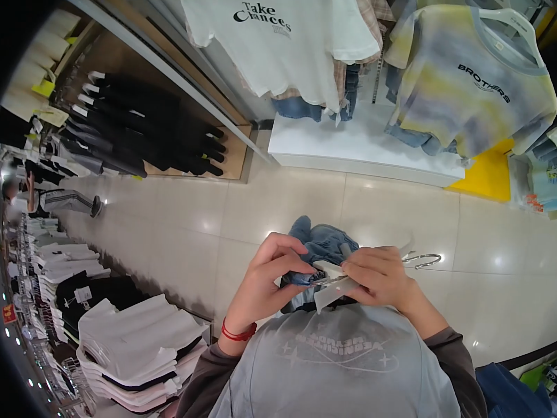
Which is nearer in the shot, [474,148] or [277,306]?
[277,306]

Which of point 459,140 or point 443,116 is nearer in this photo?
point 443,116

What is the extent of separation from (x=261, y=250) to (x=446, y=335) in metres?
0.33

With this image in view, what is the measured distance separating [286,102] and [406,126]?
42.6 cm

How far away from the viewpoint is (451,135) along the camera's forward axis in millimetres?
445

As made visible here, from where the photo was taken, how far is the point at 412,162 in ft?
2.90

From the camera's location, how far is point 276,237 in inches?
9.76

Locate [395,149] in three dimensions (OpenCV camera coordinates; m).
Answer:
(0.557, -0.296, 0.898)

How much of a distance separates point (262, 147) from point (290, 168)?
1.073 ft

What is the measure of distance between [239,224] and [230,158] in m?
0.45

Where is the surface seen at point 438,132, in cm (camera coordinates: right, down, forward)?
(46.6, -23.8, 47.7)

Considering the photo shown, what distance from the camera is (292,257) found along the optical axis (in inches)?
9.13

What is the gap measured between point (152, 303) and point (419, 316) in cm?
126.5

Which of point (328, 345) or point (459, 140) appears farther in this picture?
point (459, 140)

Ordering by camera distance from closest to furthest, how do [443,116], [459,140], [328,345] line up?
[328,345]
[443,116]
[459,140]

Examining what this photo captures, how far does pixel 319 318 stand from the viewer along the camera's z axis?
25.8 cm

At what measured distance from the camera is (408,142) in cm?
64.5

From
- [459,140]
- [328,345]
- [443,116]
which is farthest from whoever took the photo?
[459,140]

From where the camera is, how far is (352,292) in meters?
0.23

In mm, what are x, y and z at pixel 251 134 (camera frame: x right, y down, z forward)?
(-193, -511, 1416)

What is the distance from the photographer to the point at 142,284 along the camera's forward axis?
1.68 metres

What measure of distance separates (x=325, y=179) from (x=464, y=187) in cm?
96.9

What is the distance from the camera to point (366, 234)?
4.021ft
